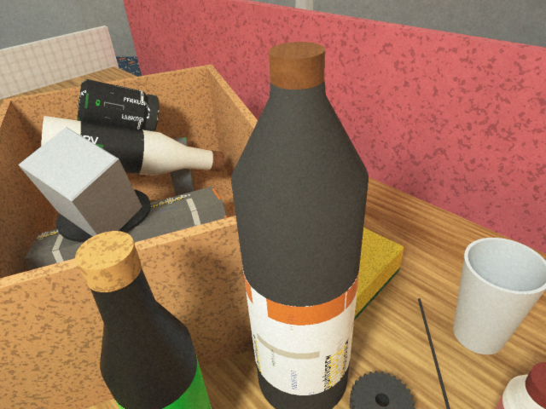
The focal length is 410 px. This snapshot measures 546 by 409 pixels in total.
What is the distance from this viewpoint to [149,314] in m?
0.241

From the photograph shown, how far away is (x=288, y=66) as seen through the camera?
20.8 cm

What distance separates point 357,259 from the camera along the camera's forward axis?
27.8 cm

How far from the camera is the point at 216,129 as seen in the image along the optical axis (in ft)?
2.295

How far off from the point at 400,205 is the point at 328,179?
412mm

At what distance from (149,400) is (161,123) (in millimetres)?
491

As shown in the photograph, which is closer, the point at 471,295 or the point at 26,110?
the point at 471,295

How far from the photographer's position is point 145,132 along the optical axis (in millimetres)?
540

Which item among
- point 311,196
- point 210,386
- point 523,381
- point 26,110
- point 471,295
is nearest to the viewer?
point 311,196

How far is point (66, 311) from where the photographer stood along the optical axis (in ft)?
1.034

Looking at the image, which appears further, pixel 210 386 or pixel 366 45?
pixel 366 45

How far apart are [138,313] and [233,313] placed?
16.2cm

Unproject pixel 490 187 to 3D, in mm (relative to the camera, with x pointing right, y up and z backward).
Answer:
(330, 25, -622)

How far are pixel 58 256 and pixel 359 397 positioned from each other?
0.329 metres

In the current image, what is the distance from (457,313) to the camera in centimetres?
41.0

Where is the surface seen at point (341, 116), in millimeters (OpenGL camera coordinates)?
(130, 167, -773)

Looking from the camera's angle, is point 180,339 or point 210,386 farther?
point 210,386

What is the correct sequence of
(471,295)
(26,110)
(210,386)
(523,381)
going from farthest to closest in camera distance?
(26,110) > (210,386) > (471,295) > (523,381)

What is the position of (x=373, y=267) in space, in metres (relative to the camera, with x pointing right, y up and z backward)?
(0.112, -0.070, -0.457)

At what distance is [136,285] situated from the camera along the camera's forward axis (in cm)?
22.6

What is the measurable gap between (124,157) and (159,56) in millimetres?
762

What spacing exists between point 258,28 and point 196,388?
727 millimetres

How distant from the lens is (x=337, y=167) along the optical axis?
0.231 metres
